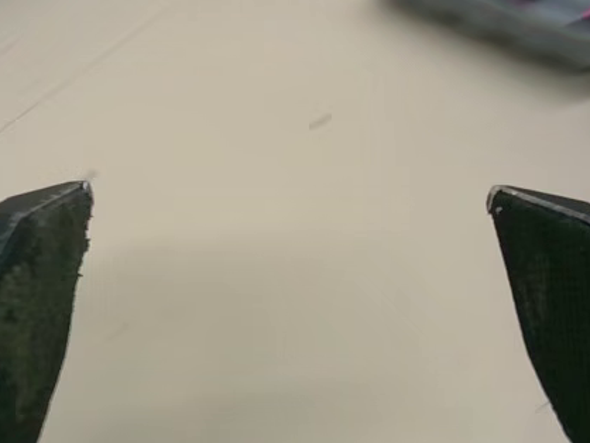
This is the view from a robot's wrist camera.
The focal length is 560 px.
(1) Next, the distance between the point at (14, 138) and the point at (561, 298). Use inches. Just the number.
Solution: 10.1
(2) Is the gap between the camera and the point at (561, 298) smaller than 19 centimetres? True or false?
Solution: True
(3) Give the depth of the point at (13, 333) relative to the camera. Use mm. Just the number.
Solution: 64
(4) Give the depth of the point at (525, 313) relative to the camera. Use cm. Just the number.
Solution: 9.0
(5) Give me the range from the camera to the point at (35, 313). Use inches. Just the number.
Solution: 2.8
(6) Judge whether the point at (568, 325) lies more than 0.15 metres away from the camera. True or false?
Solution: False
